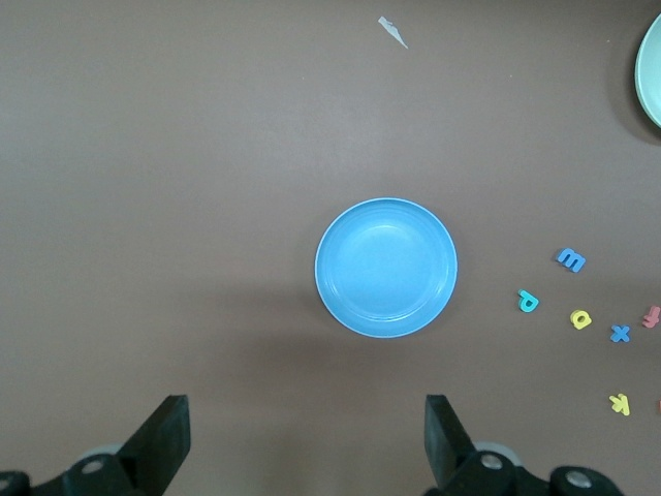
> How much reach is still needed along the approach axis to get level with the blue plate @ <386, 255>? Roughly is fine.
0.41 m from the fingertips.
> From the jaws, how far left or right is the blue plate @ <386, 255>? Roughly is fine.
Probably 0.09 m to the right.
